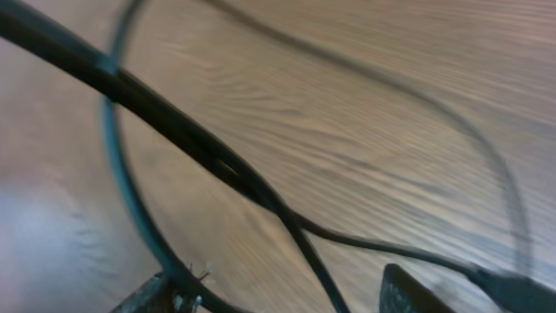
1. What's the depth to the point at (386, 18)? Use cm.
42.9 cm.
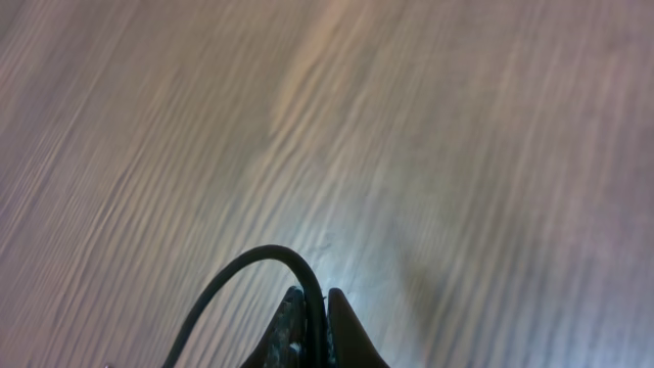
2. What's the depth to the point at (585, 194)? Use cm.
21.1 cm.
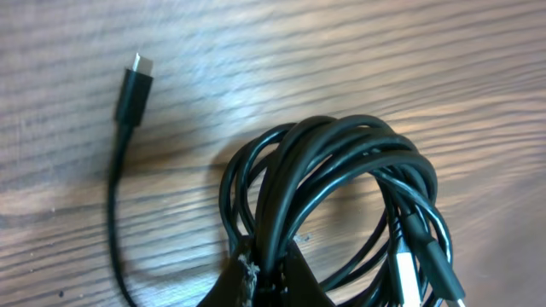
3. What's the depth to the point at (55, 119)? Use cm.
11.7 cm.
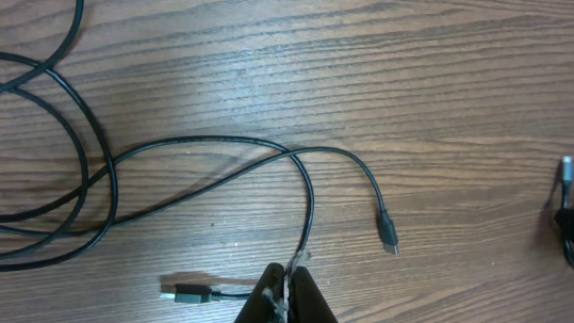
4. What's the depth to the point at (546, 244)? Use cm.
39.5 cm.
